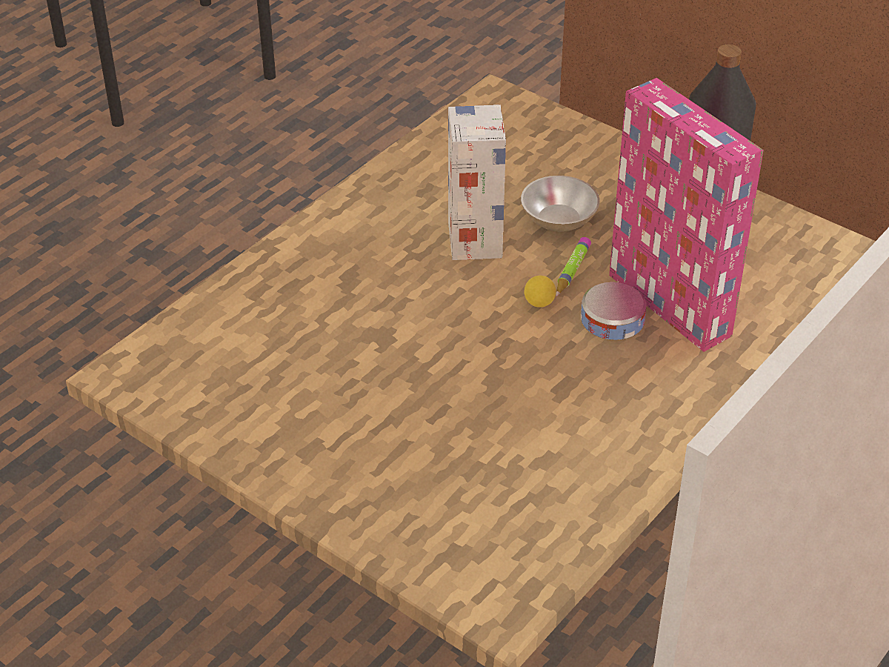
Would you say the can located at (613, 310) sits under 1 meter away from the camera? Write 1 for yes and 0 for no.
0
Report the depth value at the marker located at (573, 264). Give it in metres. Reply in plain English.
Along the camera's viewing axis, the marker located at (573, 264) is 2.15 meters out.
Could you estimate how far the spot at (714, 333) is from the camera? Give it in metres. Reply in plain English.
The estimated depth of the spot at (714, 333) from the camera is 2.03 meters.
What is the distance between the camera and the spot at (452, 249)? Give it in metres. Reply in plain English.
The z-distance from the camera to the spot at (452, 249) is 2.16 meters.
Work out how far the box located at (683, 211) is from the marker located at (573, 264). Give it in metres. Reply in plain English.
The 3D distance between the box located at (683, 211) and the marker located at (573, 264) comes to 0.24 meters.
